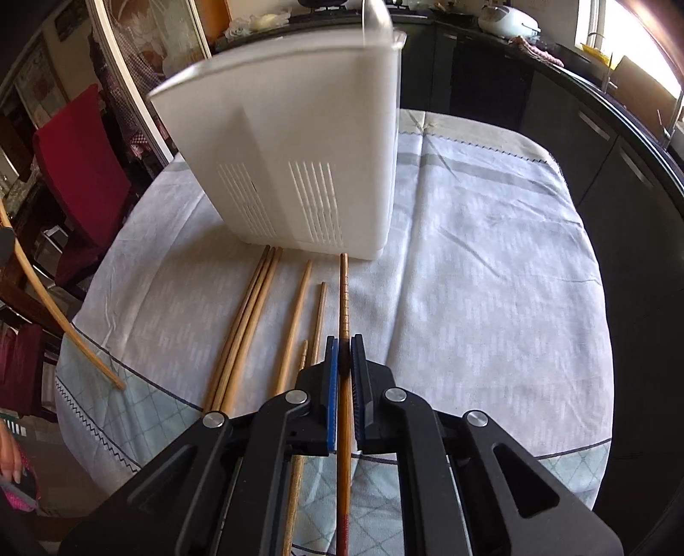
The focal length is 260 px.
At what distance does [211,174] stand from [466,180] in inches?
9.39

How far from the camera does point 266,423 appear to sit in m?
0.066

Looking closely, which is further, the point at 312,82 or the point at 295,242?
the point at 295,242

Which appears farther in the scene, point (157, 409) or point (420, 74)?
point (420, 74)

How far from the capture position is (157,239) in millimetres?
251

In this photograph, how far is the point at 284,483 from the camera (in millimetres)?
51

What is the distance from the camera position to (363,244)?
18.5 centimetres

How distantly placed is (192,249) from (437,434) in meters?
0.257

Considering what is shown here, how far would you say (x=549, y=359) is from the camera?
14.8 cm

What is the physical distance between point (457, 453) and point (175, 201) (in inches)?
14.36

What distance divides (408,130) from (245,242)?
248 millimetres

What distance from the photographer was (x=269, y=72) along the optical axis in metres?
0.080

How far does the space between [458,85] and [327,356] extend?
1.502 metres

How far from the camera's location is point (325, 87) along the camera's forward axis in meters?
0.084

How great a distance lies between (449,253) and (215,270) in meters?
0.201

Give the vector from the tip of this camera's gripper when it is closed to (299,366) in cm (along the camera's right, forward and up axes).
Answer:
(-2.9, 4.2, -2.0)

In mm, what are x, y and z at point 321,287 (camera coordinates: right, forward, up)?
(-14, 198, -4)

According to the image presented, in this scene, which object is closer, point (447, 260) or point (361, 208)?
point (361, 208)

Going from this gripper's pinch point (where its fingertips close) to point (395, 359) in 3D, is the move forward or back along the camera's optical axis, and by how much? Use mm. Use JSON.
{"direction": "forward", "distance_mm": 37}

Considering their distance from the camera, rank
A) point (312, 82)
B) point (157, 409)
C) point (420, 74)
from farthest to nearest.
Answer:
1. point (420, 74)
2. point (157, 409)
3. point (312, 82)

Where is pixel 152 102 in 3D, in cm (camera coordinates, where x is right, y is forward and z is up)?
(-10.6, 9.4, 10.2)

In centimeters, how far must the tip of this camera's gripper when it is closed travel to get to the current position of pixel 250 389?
8.3

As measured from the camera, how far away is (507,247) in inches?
7.77

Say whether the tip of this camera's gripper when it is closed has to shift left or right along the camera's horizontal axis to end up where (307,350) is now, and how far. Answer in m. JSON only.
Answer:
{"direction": "left", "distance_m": 0.023}

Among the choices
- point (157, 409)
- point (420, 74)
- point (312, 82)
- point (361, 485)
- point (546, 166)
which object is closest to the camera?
point (312, 82)

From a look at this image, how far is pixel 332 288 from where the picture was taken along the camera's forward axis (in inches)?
7.76

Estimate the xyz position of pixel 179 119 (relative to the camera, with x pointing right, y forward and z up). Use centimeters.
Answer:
(-8.9, 10.6, 9.1)
